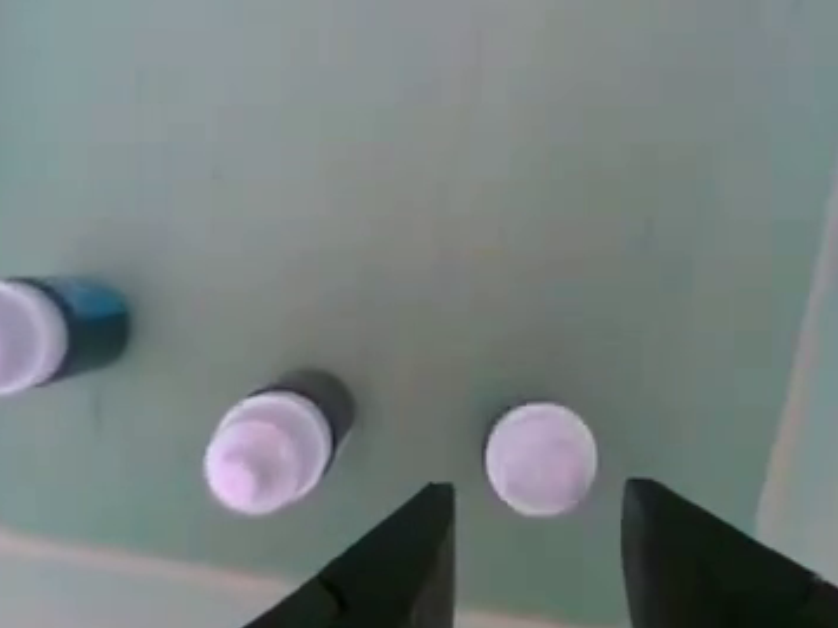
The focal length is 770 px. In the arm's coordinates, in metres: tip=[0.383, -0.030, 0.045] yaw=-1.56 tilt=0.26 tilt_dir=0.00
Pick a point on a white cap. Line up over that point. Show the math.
White cap: at (541, 447)
Where the gripper would land: (542, 503)
Gap right in the image ~ 0.000 m
Gap up in the image ~ 0.009 m
Image right, in the arm's axes = (cos(yaw), sin(yaw)) = (cos(-1.56), sin(-1.56)) = (0.011, -1.000)
Image up, in the arm's axes = (-sin(yaw), cos(yaw)) = (1.000, 0.011)
Move = gap right * image right + gap up * image up = 0.000 * (0.011, -1.000) + 0.009 * (1.000, 0.011) = (0.009, 0.000) m
Goal = tip + move = (0.383, -0.030) + (0.009, 0.000) = (0.392, -0.030) m
Length of the move = sqrt(0.009**2 + 0.000**2) = 0.009 m
Lined up before moving (within 0.02 m)? 0.009 < 0.02, so yes
